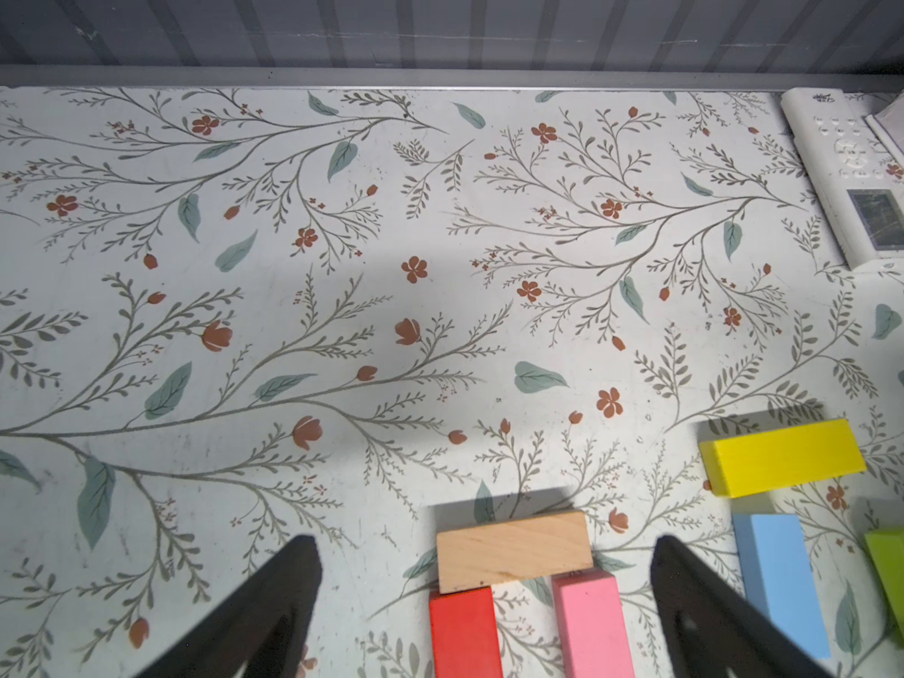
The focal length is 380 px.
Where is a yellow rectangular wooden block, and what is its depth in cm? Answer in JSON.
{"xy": [760, 462], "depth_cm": 21.2}
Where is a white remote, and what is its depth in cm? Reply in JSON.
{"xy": [869, 213], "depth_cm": 27.7}
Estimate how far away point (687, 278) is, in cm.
26.3
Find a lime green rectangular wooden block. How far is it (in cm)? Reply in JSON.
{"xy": [899, 547], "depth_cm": 19.8}
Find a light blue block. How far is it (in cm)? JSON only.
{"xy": [775, 563], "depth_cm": 19.5}
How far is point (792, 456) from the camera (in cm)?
21.5
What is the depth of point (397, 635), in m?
0.180
